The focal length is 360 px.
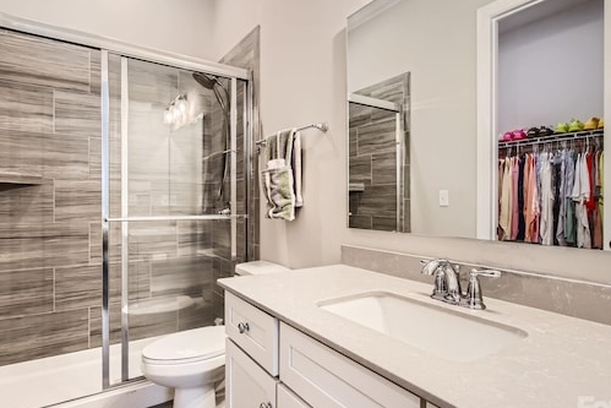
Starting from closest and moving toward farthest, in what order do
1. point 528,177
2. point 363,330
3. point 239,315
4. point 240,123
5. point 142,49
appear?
point 363,330 → point 528,177 → point 239,315 → point 142,49 → point 240,123

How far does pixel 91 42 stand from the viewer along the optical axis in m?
1.91

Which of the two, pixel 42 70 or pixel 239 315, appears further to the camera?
pixel 42 70

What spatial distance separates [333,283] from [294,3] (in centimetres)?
156

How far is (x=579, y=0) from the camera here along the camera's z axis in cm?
87

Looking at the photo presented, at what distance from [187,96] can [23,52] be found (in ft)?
3.60

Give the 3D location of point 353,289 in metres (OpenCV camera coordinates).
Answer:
(0.16, 0.28, 1.16)

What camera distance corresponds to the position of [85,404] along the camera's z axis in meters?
1.84

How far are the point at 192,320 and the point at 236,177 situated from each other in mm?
959

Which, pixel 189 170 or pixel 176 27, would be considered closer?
pixel 189 170

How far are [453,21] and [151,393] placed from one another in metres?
2.28

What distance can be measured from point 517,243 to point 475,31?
67 cm

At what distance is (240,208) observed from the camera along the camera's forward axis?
239 cm

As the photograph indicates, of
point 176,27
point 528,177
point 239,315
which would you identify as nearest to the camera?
point 528,177

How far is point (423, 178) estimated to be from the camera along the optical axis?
1.29 meters

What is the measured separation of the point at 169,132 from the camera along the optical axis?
7.20 ft

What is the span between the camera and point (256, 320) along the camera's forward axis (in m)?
1.06

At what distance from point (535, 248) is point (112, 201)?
6.50 ft

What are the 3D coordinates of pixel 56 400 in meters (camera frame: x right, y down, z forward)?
(-1.29, 1.02, 1.87)

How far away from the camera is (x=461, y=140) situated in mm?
1149

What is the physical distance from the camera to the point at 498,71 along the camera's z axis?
1044 millimetres

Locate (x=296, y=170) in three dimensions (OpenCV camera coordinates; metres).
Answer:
(-0.04, -0.17, 1.86)
